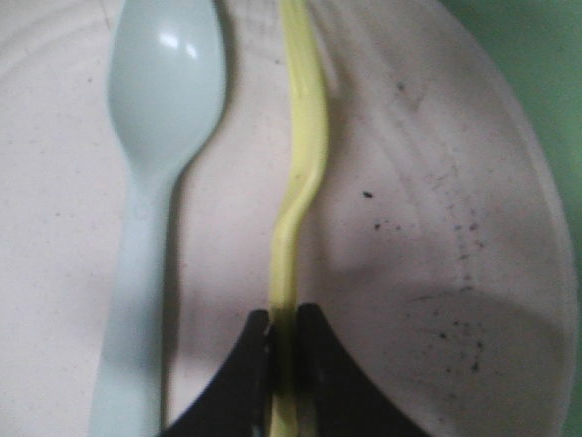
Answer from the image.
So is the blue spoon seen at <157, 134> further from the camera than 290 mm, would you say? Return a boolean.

False

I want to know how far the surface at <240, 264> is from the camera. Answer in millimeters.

141 mm, roughly.

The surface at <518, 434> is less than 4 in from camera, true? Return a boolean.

False

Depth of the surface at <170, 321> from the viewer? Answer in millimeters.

That's 141 mm.

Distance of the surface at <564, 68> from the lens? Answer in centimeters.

13.4 cm or so.

